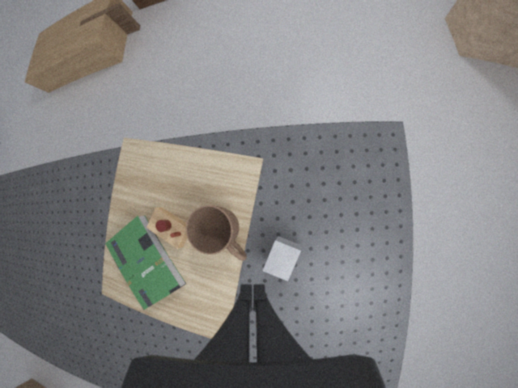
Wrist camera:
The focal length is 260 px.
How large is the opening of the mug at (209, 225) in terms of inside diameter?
80 mm.
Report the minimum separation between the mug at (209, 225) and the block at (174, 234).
18 mm.
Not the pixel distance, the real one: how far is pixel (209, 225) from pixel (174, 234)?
75 mm.
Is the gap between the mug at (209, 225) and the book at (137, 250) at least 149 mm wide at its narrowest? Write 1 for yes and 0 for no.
0
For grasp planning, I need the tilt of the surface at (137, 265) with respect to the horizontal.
0°.
